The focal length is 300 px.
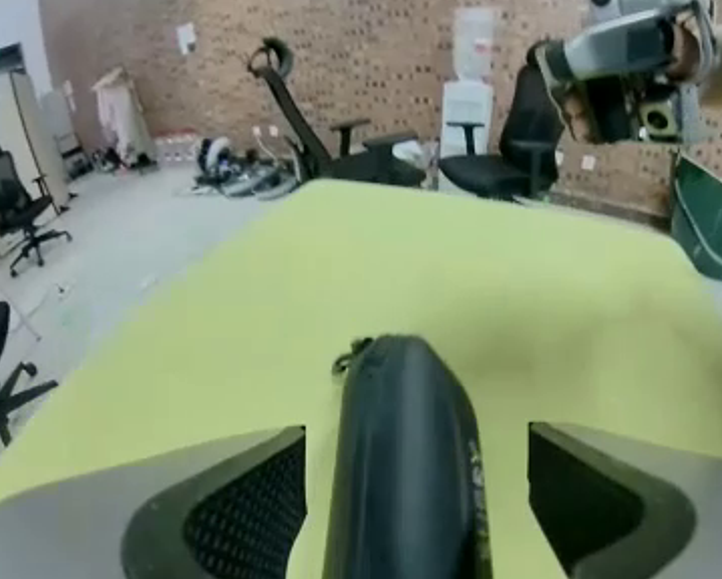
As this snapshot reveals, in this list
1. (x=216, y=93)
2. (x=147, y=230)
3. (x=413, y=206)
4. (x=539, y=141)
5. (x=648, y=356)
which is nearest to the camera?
(x=648, y=356)

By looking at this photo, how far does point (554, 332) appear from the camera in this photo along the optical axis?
0.228m

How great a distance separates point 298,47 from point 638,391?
317.4cm

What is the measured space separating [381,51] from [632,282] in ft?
8.517

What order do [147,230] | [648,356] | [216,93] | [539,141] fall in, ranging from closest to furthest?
[648,356] < [539,141] < [147,230] < [216,93]

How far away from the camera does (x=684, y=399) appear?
151 millimetres

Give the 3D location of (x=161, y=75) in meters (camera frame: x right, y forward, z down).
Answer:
(-2.576, 3.056, -2.575)

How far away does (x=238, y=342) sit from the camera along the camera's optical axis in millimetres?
269

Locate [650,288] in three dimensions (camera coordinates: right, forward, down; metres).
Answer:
(0.315, 0.244, 0.002)

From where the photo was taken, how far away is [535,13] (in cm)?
134.0

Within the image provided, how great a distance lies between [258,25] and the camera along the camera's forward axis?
2283 millimetres

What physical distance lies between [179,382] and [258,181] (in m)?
2.629

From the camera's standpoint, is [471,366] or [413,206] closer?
[471,366]

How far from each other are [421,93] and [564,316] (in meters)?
2.456

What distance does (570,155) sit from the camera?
75.10 inches

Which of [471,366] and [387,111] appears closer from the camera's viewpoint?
[471,366]

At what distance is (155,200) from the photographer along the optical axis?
110.50 inches

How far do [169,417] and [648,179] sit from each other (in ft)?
9.820

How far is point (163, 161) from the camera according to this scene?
371.3cm

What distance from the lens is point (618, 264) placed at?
0.915 feet

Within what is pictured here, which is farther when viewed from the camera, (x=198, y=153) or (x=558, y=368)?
(x=198, y=153)

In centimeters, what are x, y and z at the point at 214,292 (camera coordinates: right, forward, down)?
(-16.1, 32.8, 0.4)

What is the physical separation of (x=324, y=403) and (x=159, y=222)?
2.787m
